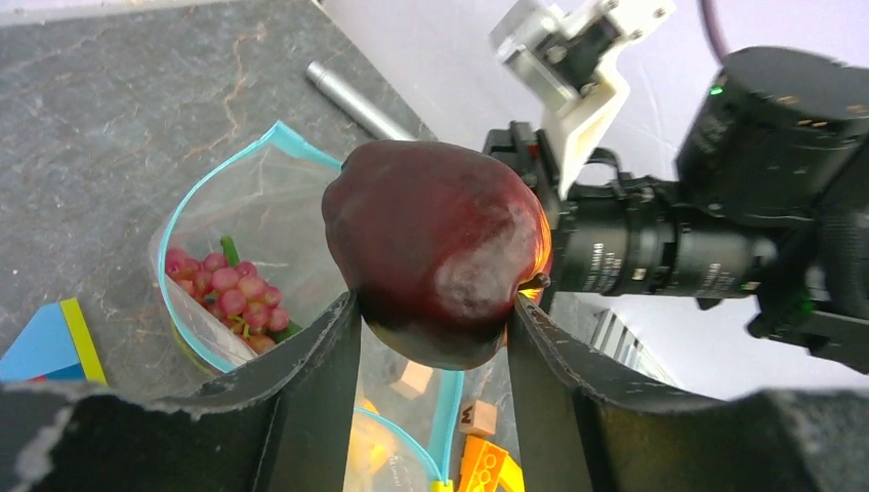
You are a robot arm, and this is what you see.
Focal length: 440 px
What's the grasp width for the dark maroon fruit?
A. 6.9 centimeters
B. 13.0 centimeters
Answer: A
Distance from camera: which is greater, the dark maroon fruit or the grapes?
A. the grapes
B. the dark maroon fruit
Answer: A
